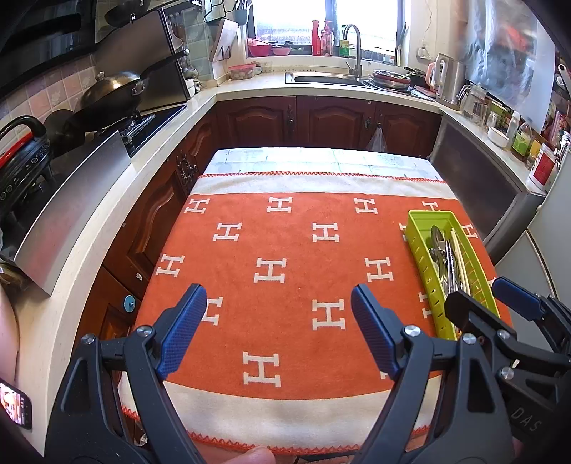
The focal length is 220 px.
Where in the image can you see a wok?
(111, 89)

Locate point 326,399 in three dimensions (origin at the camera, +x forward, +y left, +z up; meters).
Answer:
(0.198, -0.056, -0.211)

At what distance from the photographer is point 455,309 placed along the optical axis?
91 millimetres

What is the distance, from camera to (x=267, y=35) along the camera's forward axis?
3.416 feet

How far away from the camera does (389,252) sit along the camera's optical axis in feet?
1.12

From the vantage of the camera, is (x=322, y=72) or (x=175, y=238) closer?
(x=175, y=238)

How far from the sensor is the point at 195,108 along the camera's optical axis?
0.66 metres

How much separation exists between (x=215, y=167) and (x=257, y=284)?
0.36 m

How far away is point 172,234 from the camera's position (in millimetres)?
387

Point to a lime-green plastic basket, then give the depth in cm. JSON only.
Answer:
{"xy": [418, 246], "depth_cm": 31.5}

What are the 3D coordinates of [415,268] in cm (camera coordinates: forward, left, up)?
(31.5, -23.0, -7.5)

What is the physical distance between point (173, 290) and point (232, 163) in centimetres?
36.6

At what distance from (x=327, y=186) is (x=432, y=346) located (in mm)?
428

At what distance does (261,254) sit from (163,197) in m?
0.34

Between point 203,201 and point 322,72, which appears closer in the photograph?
point 203,201

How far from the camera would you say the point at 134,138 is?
0.52 metres

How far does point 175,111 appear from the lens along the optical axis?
65.3 centimetres

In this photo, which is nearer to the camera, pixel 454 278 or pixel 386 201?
pixel 454 278

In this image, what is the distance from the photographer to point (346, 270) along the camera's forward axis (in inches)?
12.79
